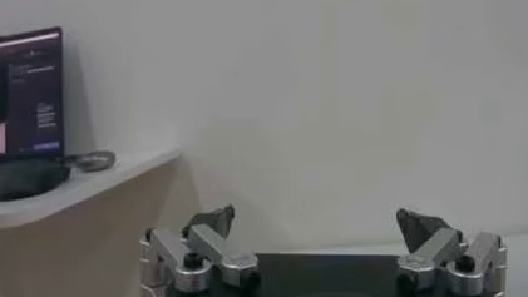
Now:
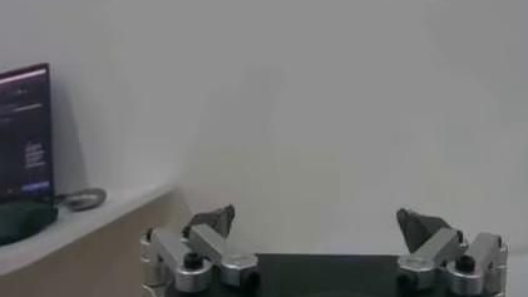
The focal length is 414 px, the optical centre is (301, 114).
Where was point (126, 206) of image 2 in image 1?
[134, 169]
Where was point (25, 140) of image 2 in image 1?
[37, 102]
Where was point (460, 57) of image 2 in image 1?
[465, 43]
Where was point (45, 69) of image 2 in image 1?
[58, 33]
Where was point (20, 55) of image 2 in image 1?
[33, 18]
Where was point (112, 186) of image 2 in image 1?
[120, 148]
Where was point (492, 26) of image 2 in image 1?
[498, 16]
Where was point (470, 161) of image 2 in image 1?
[467, 145]
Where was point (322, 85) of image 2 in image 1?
[328, 64]
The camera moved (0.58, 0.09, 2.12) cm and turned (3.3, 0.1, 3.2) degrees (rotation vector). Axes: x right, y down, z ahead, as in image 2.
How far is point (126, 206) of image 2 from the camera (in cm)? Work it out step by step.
Same point in image 1: (134, 169)
Lens distortion: small
Corrected for the turn = (134, 169) rotated by (-3.3, -0.1, -3.2) degrees = (136, 203)
Disparity in x = 136 - 126 = 10 px
Pixels from centre = 136 - 301 = -165 px
Depth = (focal length * move right - pixels from centre * move ahead) / disparity = (414 * 0.58 - (-165) * 2.12) / 10 = (240.12 - (-349.8)) / 10 = 589.92 / 10 = 59.0 cm
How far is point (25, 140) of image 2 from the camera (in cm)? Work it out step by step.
Same point in image 1: (37, 102)
Lens distortion: small
Corrected for the turn = (37, 102) rotated by (-3.3, -0.1, -3.2) degrees = (36, 141)
Disparity in x = 36 - 25 = 11 px
Pixels from centre = 36 - 301 = -265 px
Depth = (focal length * move right - pixels from centre * move ahead) / disparity = (414 * 0.58 - (-265) * 2.12) / 11 = (240.12 - (-561.8)) / 11 = 801.92 / 11 = 72.9 cm
